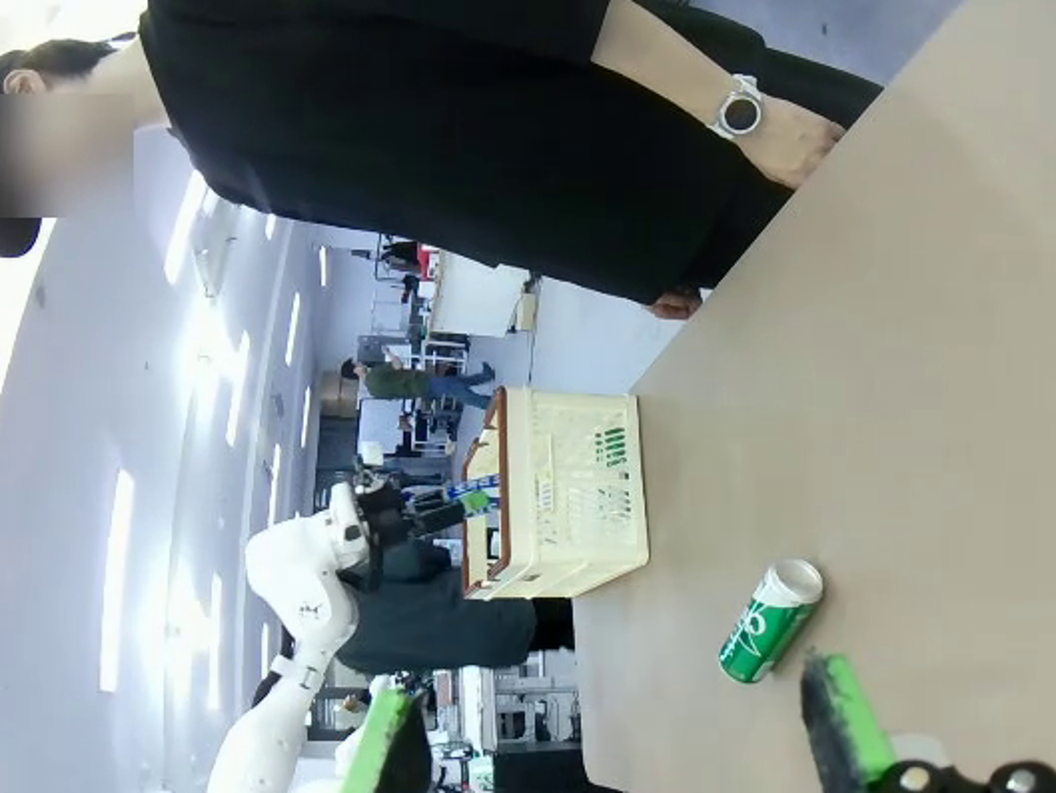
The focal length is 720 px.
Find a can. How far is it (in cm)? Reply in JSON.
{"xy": [789, 592], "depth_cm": 58.5}
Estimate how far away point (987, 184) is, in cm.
42.7
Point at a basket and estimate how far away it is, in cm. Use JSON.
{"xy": [563, 452], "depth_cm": 97.6}
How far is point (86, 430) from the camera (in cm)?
266.7
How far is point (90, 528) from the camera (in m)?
2.704
